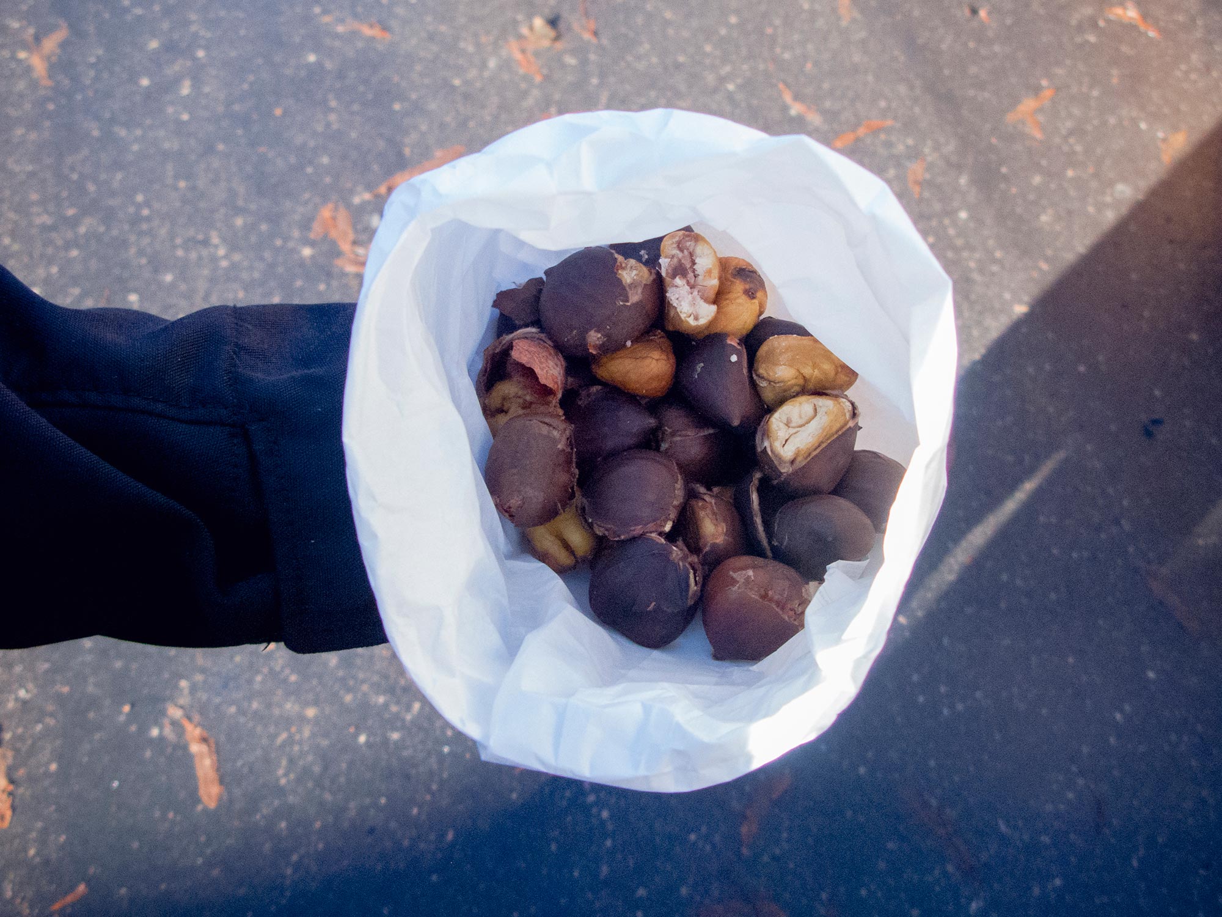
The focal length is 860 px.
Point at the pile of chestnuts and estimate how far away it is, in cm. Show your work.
Pixel: (677, 442)
Edges: (534, 281), (812, 593)
Span in pixels = sqrt((812 - 534)**2 + (593 - 281)**2) = 418 px
True span ~ 11.5 cm
Distance from the camera = focal length * true span / span in pixels = 860 * 11.5 / 418 = 23.7 cm
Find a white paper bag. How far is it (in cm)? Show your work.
Pixel: (441, 438)
Edges: (544, 770), (705, 115)
Span in pixels = sqrt((705 - 544)**2 + (770 - 115)**2) = 674 px
True span ~ 16.9 cm
Distance from the camera = focal length * true span / span in pixels = 860 * 16.9 / 674 = 21.6 cm
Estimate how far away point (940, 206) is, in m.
0.35
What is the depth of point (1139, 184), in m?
0.36
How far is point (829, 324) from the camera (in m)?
0.24
